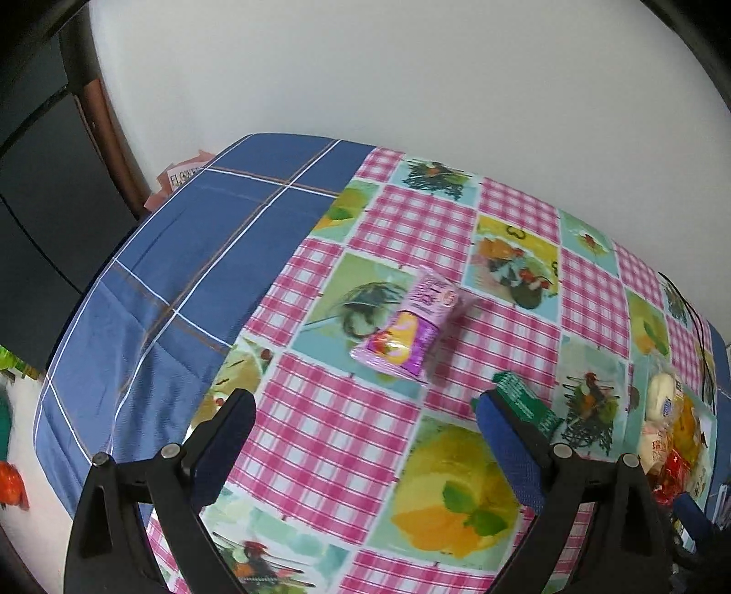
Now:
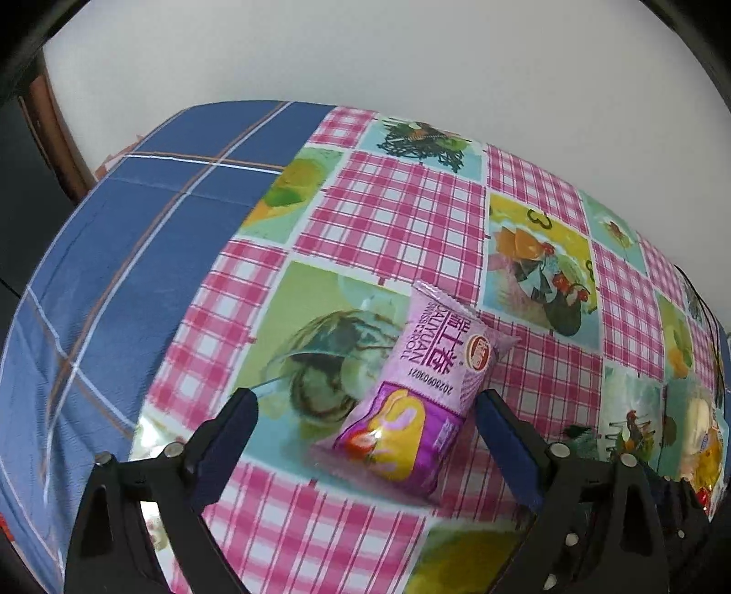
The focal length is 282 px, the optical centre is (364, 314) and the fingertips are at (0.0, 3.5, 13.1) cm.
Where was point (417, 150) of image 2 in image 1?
[430, 184]
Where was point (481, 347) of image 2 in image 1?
[451, 295]
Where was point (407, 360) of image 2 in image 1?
[410, 299]
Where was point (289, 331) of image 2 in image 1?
[343, 291]
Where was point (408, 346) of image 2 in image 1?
[412, 294]
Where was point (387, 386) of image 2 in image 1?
[399, 312]
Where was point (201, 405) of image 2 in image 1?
[285, 330]
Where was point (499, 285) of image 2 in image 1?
[476, 273]
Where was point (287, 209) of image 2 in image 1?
[342, 221]
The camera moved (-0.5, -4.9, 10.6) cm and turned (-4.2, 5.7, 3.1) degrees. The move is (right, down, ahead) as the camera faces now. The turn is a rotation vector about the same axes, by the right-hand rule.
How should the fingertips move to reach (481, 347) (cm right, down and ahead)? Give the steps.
Same point in image 1: (451, 295)
Lens distortion: small
Corrected for the turn = (451, 295) rotated by (4.2, -5.7, -3.1) degrees = (420, 271)
Shift in y = 271 - 347 = -76 px
Pixels from centre = 271 - 314 = -43 px
Depth = (focal length * move down - pixels from centre * move ahead) / shift = (282 * (-4.9) - (-43) * 10.6) / (-76) = (-1381.8 - (-455.8)) / (-76) = -926 / (-76) = 12.2 cm
Right of the camera ≈ 5.4 cm
Down from the camera ≈ 1.6 cm
From the fingertips = (right, down, depth) - fingertips = (5.4, 1.6, 12.2) - (0.0, 3.5, 13.1) = (5.4, -1.9, -0.9) cm
Between the fingers? no
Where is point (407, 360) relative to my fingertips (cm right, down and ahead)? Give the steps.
Same point in image 1: (410, 299)
Lens distortion: small
Corrected for the turn = (410, 299) rotated by (4.2, -5.7, -3.1) degrees = (380, 277)
Shift in y = 277 - 360 = -83 px
Pixels from centre = 277 - 314 = -37 px
Depth = (focal length * move down - pixels from centre * move ahead) / shift = (282 * (-4.9) - (-37) * 10.6) / (-83) = (-1381.8 - (-392.2)) / (-83) = -989.6 / (-83) = 11.9 cm
Right of the camera = (x - centre x) * depth / focal length = (407 - 364) * 11.9 / 282 = 1.8 cm
Down from the camera = (y - centre y) * depth / focal length = (360 - 314) * 11.9 / 282 = 1.9 cm
From the fingertips = (right, down, depth) - fingertips = (1.8, 1.9, 11.9) - (0.0, 3.5, 13.1) = (1.8, -1.6, -1.2) cm
Between the fingers? maybe
